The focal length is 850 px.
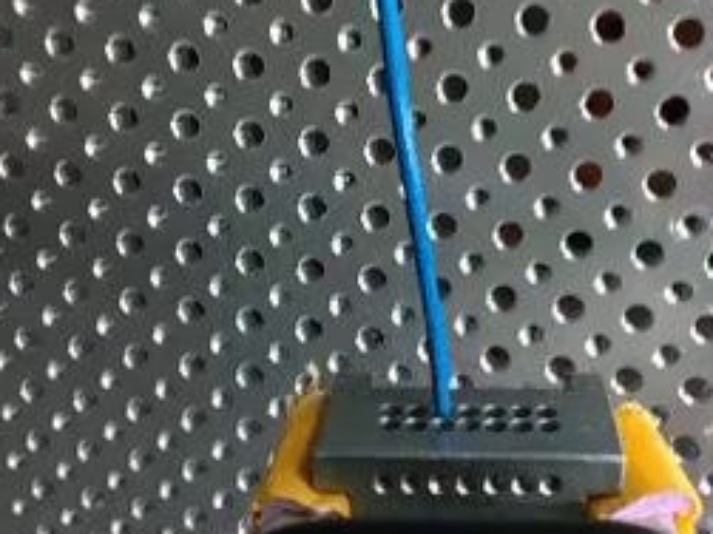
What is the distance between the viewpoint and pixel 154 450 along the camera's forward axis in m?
0.307

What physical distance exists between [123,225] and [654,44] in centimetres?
17.0

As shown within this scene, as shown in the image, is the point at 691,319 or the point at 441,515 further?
the point at 691,319

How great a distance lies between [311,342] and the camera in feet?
0.906

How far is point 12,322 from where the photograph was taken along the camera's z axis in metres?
0.308

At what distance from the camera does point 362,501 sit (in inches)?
4.58

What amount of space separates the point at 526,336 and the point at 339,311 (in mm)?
60

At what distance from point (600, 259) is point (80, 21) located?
167mm

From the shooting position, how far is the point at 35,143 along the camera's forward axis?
28.6cm

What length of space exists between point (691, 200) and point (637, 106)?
3.0 centimetres

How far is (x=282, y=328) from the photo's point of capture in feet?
0.910

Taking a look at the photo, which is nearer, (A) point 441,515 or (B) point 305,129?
(A) point 441,515

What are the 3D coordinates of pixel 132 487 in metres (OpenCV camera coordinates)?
(-0.080, 0.079, 0.315)

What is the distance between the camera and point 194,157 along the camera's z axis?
0.881 feet

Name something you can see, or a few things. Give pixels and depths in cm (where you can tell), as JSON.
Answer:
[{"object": "blue cable", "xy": [410, 183]}, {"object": "grey connector", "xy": [467, 436], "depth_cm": 11.5}]

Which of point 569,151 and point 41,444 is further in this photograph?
point 41,444

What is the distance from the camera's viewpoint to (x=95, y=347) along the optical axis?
0.301 meters

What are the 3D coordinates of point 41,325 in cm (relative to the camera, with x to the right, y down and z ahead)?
(-10.6, 2.0, 30.5)
